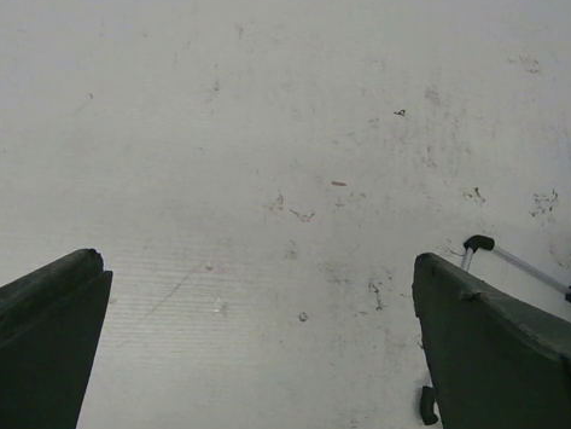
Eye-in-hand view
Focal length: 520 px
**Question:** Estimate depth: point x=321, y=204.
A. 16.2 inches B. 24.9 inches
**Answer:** A.

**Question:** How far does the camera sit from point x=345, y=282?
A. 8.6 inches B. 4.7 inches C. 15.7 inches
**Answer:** C.

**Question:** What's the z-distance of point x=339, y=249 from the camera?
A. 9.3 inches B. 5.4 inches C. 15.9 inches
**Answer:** C.

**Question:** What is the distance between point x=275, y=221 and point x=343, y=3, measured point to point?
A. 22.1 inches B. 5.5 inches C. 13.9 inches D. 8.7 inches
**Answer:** D.

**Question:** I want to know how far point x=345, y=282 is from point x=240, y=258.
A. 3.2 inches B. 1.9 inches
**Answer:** A.

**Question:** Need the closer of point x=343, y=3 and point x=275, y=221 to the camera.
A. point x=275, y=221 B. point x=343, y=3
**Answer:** A.

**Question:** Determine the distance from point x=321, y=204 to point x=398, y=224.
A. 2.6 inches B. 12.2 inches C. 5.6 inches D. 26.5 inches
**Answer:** A.

